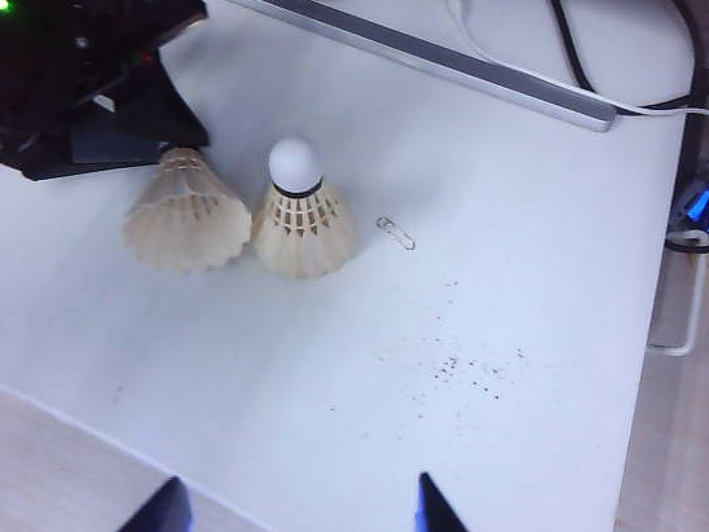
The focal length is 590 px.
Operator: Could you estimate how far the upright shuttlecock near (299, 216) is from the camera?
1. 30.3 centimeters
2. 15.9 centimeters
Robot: 1
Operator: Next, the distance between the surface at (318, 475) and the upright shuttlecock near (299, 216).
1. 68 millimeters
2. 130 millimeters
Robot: 2
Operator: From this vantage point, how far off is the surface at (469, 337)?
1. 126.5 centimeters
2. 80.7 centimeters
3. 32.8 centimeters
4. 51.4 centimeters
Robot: 3
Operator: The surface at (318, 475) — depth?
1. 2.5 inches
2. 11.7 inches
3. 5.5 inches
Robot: 2
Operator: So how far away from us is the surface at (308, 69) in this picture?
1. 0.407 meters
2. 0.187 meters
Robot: 1
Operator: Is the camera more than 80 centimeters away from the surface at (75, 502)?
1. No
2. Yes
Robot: 1
